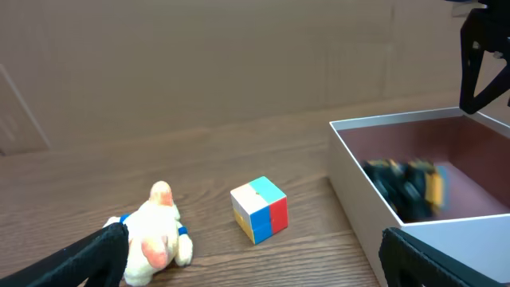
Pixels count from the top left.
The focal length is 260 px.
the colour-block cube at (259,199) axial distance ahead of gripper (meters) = 0.163
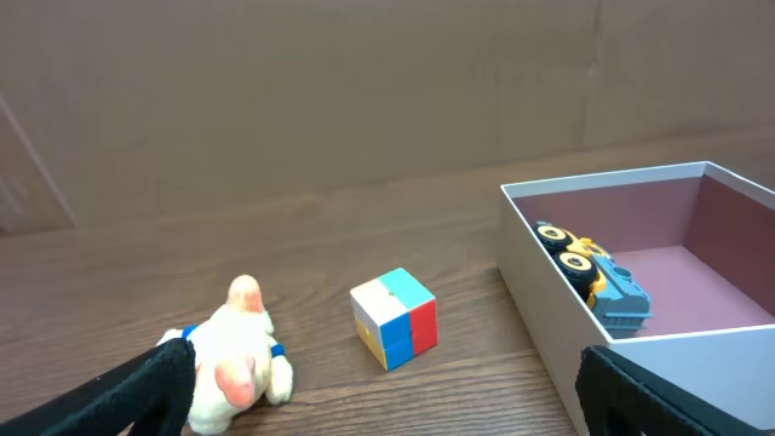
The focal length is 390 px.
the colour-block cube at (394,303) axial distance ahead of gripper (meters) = 0.163
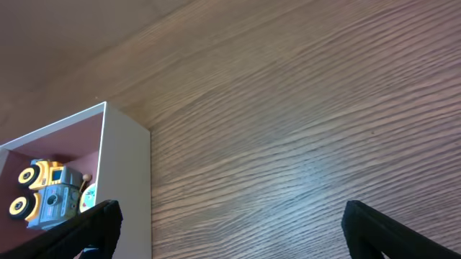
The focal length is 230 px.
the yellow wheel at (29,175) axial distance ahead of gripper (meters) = 0.199
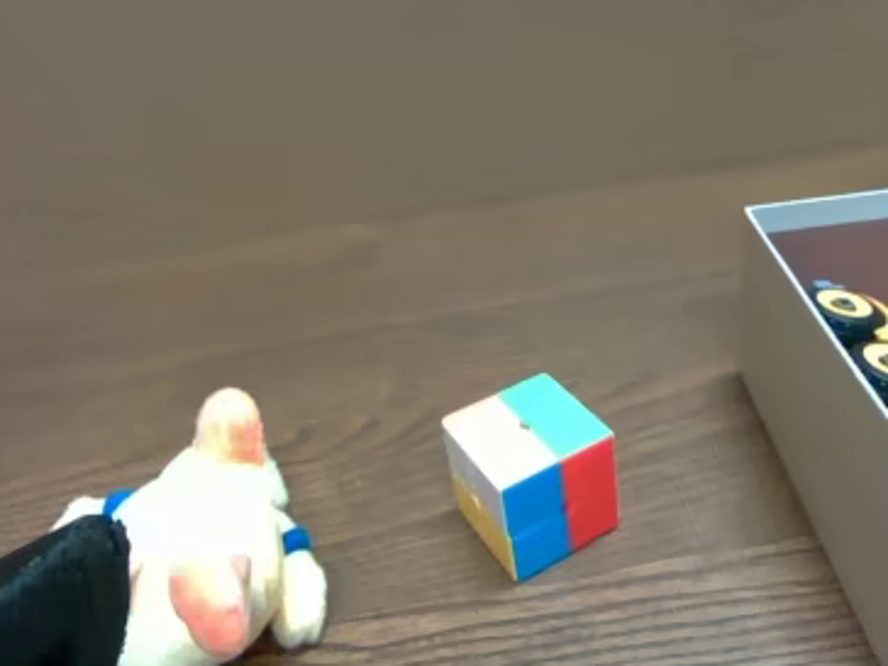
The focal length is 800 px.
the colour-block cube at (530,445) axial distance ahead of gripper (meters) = 0.163
